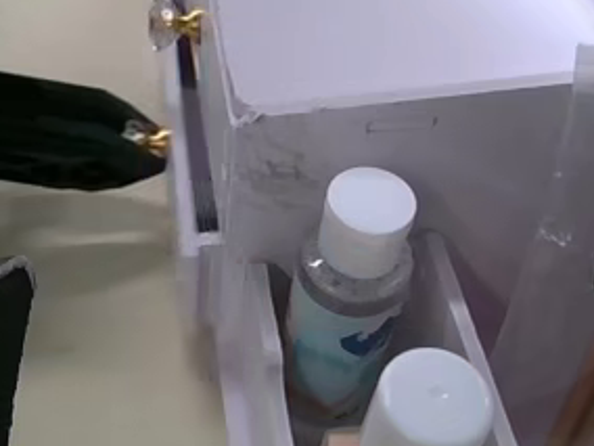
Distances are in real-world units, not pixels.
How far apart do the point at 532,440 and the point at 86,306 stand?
0.162 metres

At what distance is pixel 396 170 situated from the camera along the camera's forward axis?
0.232m

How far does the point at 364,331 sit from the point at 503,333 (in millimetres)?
55

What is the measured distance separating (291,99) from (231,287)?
2.86 inches

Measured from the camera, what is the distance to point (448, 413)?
0.167 meters

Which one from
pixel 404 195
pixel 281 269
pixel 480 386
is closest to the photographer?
pixel 480 386

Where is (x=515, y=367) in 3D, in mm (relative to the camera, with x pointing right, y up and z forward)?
(66, -44, 256)

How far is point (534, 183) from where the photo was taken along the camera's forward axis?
0.243m

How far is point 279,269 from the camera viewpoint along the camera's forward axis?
25.8cm

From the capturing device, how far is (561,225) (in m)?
0.239

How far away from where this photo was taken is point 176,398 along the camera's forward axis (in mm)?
288

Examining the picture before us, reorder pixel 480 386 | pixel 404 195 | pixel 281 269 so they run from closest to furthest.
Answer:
pixel 480 386 → pixel 404 195 → pixel 281 269

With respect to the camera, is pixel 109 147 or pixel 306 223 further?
pixel 109 147

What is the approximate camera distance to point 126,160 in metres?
0.305

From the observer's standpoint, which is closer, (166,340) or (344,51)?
(344,51)

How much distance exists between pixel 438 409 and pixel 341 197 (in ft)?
0.202

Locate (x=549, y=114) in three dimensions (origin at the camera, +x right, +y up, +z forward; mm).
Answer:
(68, 30, 227)

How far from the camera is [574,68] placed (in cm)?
23.7

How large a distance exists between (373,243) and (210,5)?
0.315ft

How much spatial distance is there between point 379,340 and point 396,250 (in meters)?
0.035

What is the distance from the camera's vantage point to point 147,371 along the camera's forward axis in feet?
0.962

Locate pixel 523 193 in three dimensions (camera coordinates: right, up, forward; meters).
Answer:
(0.066, 0.009, 0.245)

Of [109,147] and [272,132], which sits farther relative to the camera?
[109,147]
